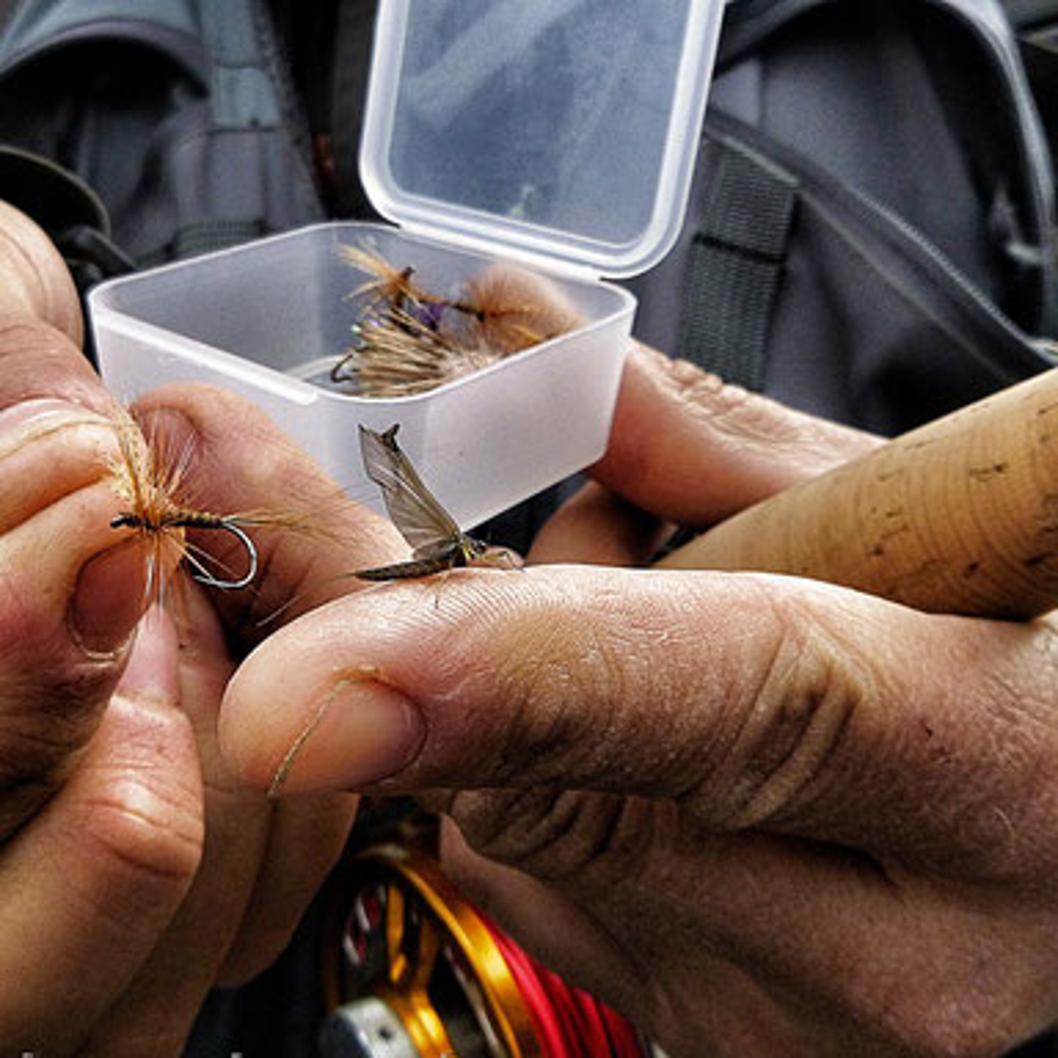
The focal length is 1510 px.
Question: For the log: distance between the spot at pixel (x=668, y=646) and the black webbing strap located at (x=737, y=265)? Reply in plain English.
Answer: approx 6.6 inches

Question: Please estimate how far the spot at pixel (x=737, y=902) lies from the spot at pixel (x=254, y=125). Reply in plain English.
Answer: I'd say 8.9 inches.

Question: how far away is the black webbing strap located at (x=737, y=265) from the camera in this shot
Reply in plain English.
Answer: Roughly 13.2 inches from the viewpoint.

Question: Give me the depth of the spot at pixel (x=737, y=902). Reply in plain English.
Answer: Around 9.1 inches.

